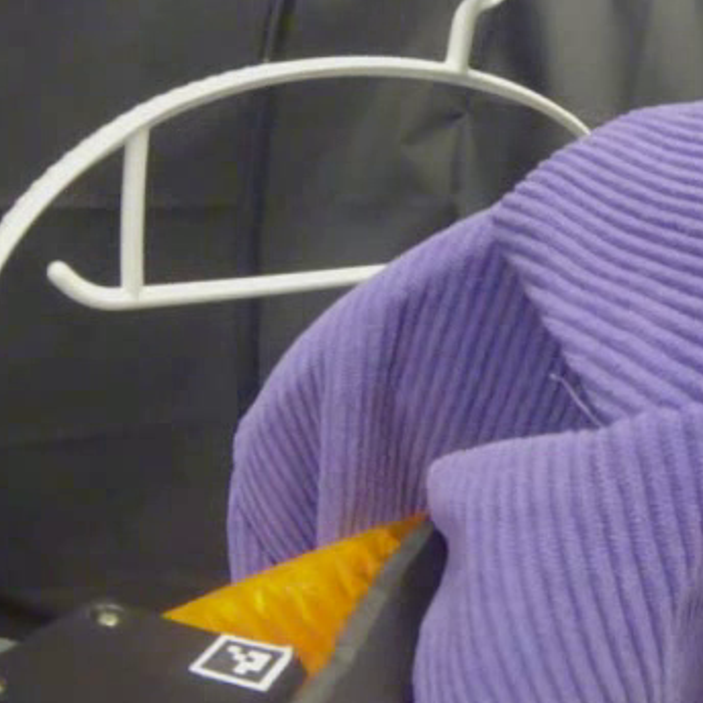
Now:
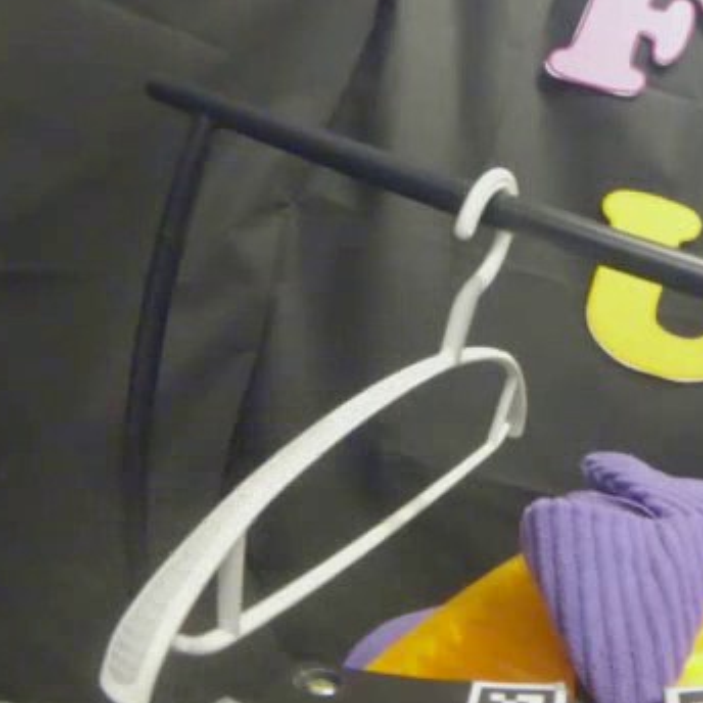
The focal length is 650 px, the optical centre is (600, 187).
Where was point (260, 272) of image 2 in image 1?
[437, 183]
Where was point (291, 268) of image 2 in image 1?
[474, 174]
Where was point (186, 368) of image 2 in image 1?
hidden
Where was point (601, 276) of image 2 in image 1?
out of view
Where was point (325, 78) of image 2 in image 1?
out of view
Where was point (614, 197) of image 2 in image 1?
out of view
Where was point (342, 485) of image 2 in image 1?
hidden
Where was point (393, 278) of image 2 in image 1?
hidden
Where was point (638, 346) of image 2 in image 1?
out of view
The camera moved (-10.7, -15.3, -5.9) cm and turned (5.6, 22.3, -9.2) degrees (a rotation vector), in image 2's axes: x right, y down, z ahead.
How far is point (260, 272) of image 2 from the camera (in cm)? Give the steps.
In image 1: (437, 183)
Lens distortion: too large to triangulate
Estimated depth ≈ 99.3 cm
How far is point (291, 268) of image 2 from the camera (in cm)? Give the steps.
In image 1: (474, 174)
Lens distortion: too large to triangulate
Estimated depth ≈ 104.8 cm
